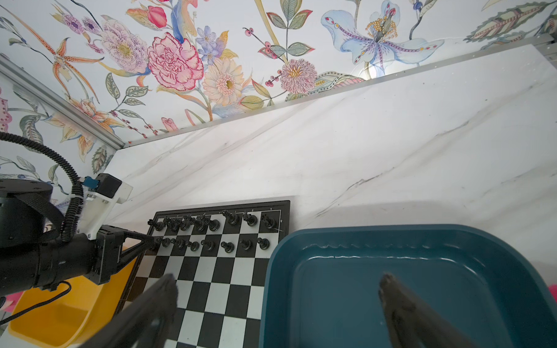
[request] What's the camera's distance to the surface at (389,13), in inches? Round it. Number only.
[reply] 15
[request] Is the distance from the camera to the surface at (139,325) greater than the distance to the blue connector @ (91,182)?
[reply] nope
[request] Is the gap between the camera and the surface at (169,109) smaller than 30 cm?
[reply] nope
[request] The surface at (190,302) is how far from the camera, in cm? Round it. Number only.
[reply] 32
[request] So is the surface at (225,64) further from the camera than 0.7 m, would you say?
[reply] nope
